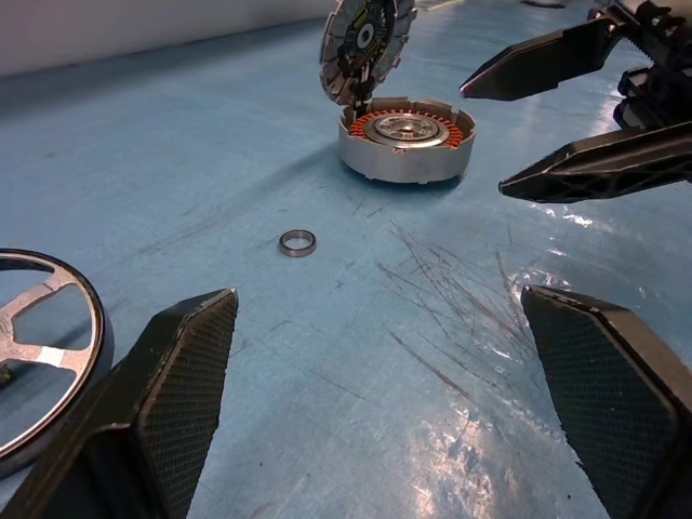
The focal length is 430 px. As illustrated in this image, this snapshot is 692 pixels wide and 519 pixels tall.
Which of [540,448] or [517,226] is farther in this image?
[517,226]

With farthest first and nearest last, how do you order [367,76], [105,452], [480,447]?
[367,76], [480,447], [105,452]

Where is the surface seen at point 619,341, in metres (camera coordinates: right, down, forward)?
(0.048, 0.014, 0.073)

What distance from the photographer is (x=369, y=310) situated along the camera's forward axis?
195 mm

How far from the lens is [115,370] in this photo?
69mm

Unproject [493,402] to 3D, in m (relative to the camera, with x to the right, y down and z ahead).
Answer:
(0.056, 0.053, 0.161)

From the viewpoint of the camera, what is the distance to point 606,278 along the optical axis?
21.9cm

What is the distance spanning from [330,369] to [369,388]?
0.017 metres

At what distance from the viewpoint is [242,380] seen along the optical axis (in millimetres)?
164

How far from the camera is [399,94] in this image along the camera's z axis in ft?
1.430

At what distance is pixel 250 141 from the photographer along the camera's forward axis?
335 millimetres

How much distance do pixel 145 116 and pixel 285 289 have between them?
0.259 meters

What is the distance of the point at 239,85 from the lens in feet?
1.435

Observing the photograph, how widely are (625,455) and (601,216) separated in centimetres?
23.6

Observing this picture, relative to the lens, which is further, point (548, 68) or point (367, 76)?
point (367, 76)

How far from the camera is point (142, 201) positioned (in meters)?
0.261

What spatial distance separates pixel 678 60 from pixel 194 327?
208 millimetres

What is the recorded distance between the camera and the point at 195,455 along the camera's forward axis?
0.079 metres

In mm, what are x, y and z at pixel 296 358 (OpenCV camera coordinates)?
(-19, 39, 173)

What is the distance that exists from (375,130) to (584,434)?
0.245m

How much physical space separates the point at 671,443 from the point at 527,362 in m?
0.120

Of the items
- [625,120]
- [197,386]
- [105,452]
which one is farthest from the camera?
[625,120]

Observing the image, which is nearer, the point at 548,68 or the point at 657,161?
the point at 657,161
